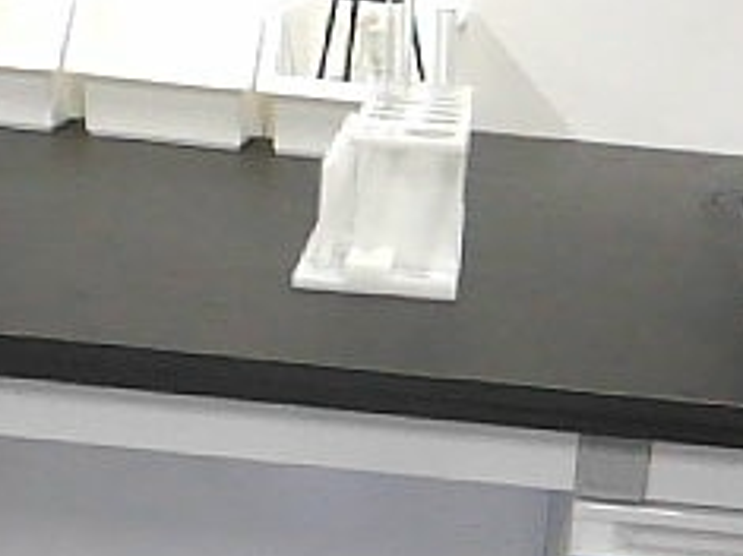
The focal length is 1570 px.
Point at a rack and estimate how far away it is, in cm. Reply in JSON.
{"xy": [390, 203], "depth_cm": 95.6}
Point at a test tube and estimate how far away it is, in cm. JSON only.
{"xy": [403, 26], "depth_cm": 136.8}
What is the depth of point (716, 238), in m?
1.162
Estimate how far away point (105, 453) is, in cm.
122.2
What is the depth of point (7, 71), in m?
1.300
